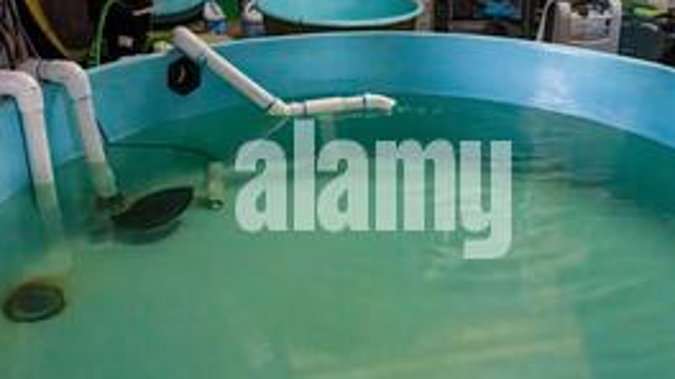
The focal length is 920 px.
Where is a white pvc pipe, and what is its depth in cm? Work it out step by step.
Position in the image: (272, 98)
Edges: (175, 44), (389, 111)
Apparent size = √((389 − 175)² + (111 − 44)²) = 224 px
Real size ≈ 84.2 cm
Distance = focal length × real size ÷ apparent size = 920 × 84.2 ÷ 224 = 345.8 cm
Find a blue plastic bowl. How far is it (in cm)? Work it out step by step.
Position in the image: (338, 11)
Edges: (259, 8), (420, 11)
Apparent size = √((420 − 259)² + (11 − 8)²) = 161 px
Real size ≈ 80.5 cm
Distance = focal length × real size ÷ apparent size = 920 × 80.5 ÷ 161 = 460.0 cm
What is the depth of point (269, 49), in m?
3.865
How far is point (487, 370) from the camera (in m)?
2.474
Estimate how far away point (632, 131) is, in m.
3.585
